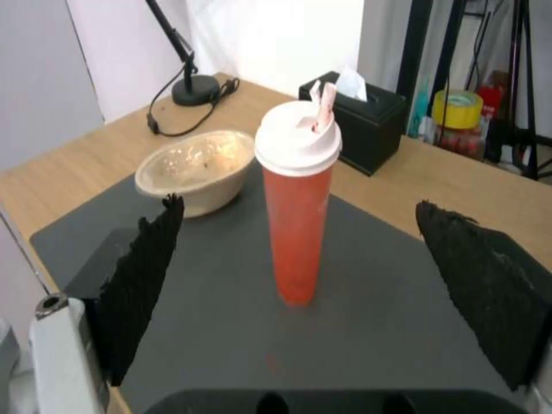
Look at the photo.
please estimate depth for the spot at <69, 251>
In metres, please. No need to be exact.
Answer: About 0.47 metres
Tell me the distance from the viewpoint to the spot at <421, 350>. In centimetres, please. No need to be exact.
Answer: About 33 centimetres
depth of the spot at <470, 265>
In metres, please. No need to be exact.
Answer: About 0.09 metres
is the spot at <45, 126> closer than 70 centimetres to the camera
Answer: Nope
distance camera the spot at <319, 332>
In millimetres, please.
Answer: About 356 millimetres
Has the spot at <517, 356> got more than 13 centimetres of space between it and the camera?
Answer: Nope
